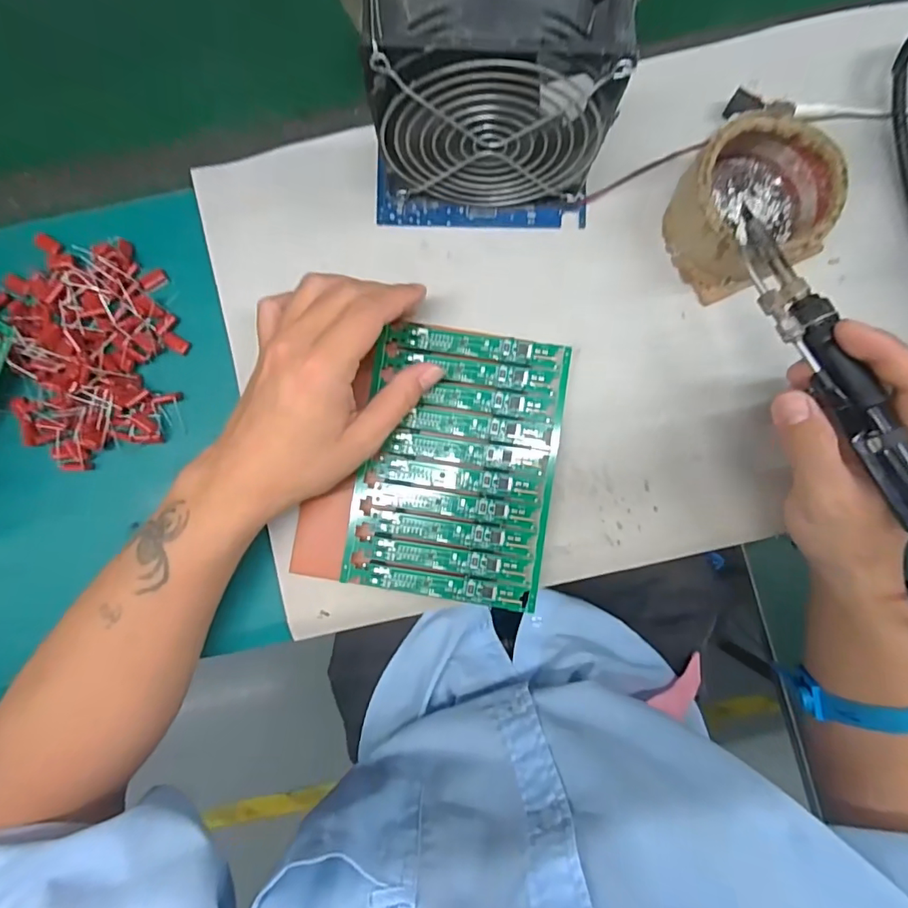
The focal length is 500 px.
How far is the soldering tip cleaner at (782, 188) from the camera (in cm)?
30.4
